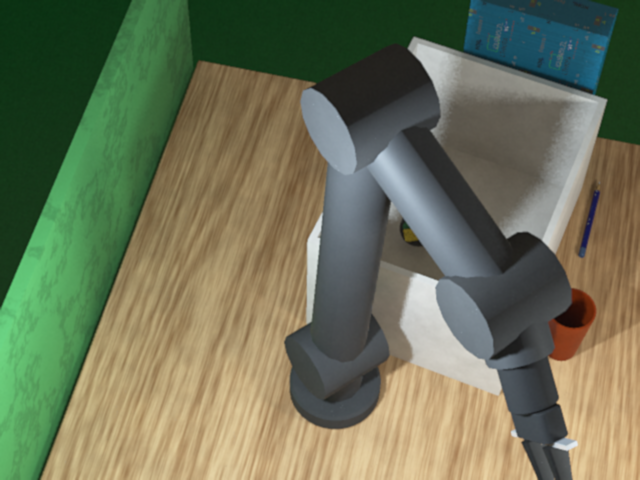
the pencil at pixel x=589, y=222 distance from lens = 2.20 meters
the cup at pixel x=572, y=320 distance from lens = 2.06 meters
the point at x=563, y=148 distance from lens = 2.17 meters
the point at x=592, y=161 distance from lens = 2.27 meters
